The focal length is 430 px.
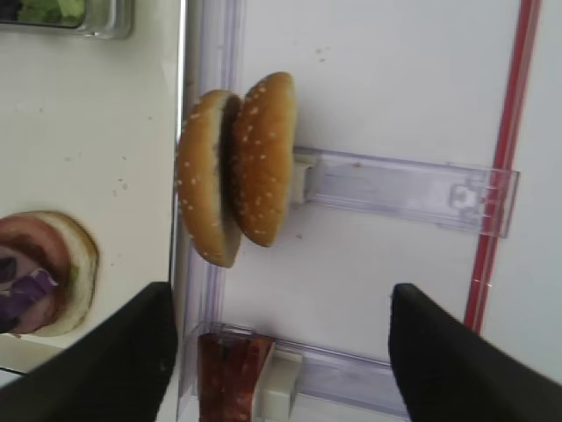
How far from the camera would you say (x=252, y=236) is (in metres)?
0.206

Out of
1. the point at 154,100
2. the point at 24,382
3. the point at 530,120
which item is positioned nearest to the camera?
the point at 24,382

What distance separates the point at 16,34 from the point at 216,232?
8.42 inches

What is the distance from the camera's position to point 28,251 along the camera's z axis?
27.5cm

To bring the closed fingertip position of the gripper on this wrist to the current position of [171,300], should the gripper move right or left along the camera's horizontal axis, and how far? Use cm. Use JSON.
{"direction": "left", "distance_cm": 3.0}

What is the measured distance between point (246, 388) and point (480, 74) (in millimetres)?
213

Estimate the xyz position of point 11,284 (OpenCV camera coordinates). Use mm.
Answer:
(-170, 54, 271)

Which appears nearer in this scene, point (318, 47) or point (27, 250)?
point (318, 47)

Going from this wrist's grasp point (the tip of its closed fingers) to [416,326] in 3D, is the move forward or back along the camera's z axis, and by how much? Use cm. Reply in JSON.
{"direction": "back", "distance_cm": 2.0}

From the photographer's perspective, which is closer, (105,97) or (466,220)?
(466,220)

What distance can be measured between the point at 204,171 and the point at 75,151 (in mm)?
154

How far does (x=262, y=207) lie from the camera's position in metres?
0.192

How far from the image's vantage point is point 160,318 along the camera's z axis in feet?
0.351

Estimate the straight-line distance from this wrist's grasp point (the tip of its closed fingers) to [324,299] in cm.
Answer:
16.2

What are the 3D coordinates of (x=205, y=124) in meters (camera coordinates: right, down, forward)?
(-0.034, -0.032, 0.186)

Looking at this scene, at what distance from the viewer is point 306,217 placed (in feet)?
0.883

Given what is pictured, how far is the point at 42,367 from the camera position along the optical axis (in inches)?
3.06

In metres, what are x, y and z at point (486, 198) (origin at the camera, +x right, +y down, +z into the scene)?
(0.116, 0.000, 0.247)

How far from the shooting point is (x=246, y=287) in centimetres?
28.5

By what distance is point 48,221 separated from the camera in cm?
28.5

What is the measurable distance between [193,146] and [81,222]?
156mm

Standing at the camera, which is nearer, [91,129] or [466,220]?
[466,220]

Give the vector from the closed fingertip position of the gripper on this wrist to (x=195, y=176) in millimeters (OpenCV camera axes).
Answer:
(-37, -42, 63)

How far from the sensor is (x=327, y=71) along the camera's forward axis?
0.253 m

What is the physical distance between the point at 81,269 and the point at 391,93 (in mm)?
227

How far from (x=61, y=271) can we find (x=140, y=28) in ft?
0.532

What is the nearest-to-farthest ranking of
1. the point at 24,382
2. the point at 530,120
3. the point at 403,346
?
the point at 24,382, the point at 403,346, the point at 530,120
